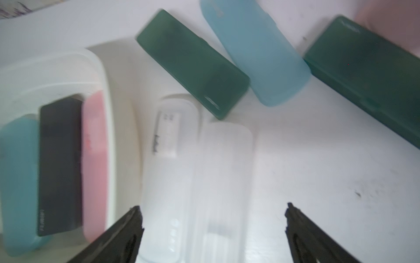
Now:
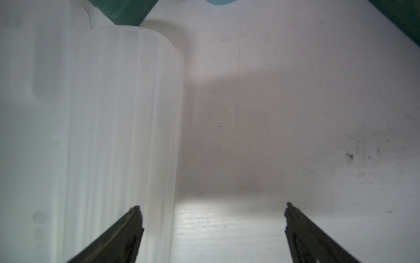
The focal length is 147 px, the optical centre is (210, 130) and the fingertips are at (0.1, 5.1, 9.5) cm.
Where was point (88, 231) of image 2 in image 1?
[200, 237]
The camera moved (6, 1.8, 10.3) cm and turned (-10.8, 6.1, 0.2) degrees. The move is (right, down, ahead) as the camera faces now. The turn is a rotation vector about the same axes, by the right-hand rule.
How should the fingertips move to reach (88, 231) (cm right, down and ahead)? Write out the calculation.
Same point in image 1: (200, 237)
Lens distortion: small
With the camera's turn undone = (200, 237) rotated by (10.8, -6.1, -0.2) degrees = (186, 200)
Parallax in x = 186 - 88 = 98 px
Pixels from centre = 186 - 210 = -24 px
Depth = (focal length × move right - pixels from centre × move ahead) / parallax = (147 × 6 - (-24) × 10.3) / 98 = (882 - (-247.2)) / 98 = 1129.2 / 98 = 11.5 cm
Right of the camera ≈ -9.5 cm
Down from the camera ≈ 7.3 cm
From the fingertips = (right, down, depth) - fingertips = (-9.5, 7.3, 11.5) - (0.1, 5.1, 9.5) = (-9.6, 2.2, 2.0) cm
If I closed now, would that point be between the fingertips? no
